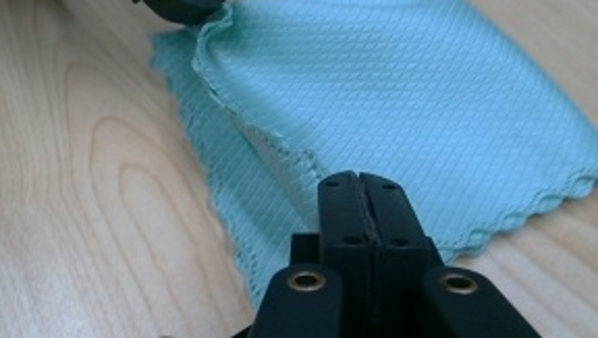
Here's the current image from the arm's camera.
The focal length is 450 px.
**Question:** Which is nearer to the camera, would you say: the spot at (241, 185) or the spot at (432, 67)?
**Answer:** The spot at (241, 185).

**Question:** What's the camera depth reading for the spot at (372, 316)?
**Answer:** 7 cm.

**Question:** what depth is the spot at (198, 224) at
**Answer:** 13 cm.

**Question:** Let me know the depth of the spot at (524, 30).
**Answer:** 19 cm.

